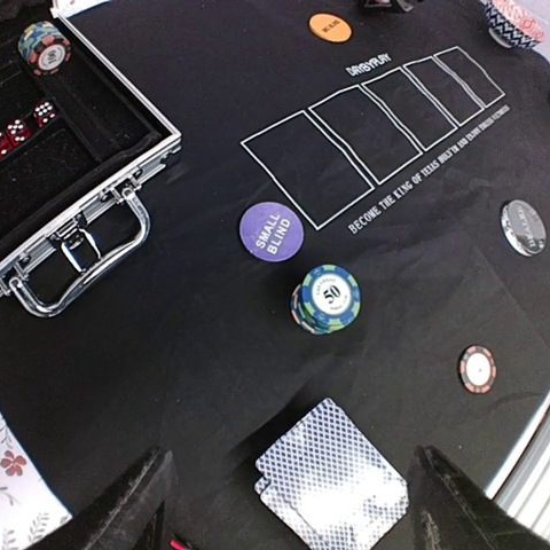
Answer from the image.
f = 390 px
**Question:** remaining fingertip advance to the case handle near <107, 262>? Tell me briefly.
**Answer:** About 6.1 inches.

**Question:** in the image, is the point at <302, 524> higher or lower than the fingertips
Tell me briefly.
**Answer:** In the image, the point at <302, 524> appears lower than the fingertips.

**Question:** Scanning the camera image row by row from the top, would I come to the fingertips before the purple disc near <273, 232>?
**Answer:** No.

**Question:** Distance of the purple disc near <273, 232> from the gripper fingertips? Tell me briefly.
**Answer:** Close to 8.0 inches.

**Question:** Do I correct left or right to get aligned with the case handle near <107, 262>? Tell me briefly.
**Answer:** Left, I think.

